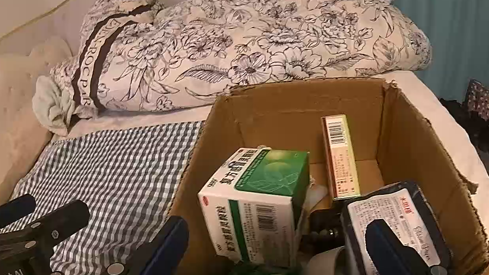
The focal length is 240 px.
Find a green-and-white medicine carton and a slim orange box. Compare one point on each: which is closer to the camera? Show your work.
Green-and-white medicine carton: at (259, 199), depth ~ 17.7 cm
Slim orange box: at (340, 156), depth ~ 27.1 cm
Compare the depths: 17.7 < 27.1
Answer: green-and-white medicine carton
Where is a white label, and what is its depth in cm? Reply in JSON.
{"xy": [401, 223], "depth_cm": 19.9}
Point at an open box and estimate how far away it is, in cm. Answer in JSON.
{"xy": [428, 140], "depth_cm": 20.1}
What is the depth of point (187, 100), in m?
0.571
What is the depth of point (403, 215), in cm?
20.5
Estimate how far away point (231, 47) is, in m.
0.557
